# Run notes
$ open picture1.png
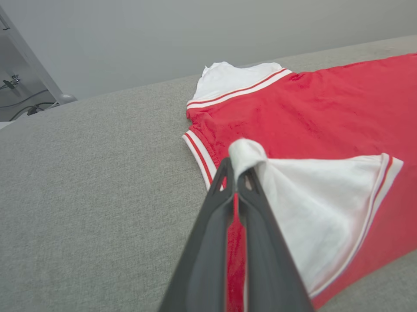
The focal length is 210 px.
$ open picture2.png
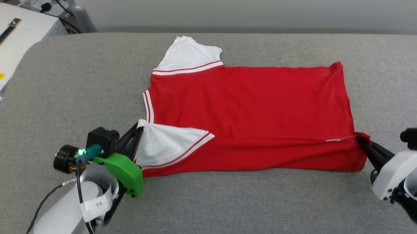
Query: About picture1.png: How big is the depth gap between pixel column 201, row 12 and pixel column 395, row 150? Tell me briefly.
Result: Around 27.6 centimeters, I think.
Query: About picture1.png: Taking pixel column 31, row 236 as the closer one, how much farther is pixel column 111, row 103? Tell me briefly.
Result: Close to 13.0 centimeters.
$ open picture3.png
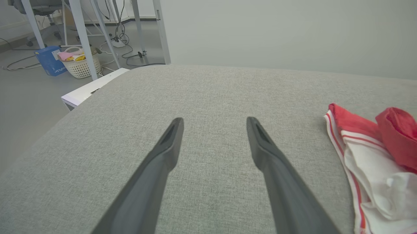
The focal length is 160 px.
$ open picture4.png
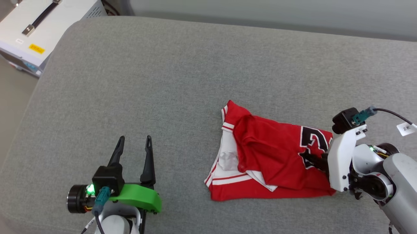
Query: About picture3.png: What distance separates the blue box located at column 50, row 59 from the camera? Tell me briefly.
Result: About 121.0 centimeters from the camera.
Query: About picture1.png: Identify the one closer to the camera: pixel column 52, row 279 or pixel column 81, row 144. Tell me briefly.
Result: Pixel column 52, row 279 is the nearer one.
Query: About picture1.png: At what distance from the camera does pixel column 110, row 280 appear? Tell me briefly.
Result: I'd estimate 17.6 centimeters.
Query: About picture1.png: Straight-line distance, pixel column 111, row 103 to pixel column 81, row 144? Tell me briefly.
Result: About 9.1 centimeters apart.
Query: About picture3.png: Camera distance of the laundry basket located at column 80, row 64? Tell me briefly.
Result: Estimated at 114.9 centimeters.
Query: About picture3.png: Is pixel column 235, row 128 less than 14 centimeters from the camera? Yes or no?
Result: no
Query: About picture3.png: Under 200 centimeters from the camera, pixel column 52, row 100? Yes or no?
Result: yes
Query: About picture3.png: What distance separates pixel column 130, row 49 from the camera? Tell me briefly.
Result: I'd say 168.8 centimeters.
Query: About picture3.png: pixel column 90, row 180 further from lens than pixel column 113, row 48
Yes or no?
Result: no
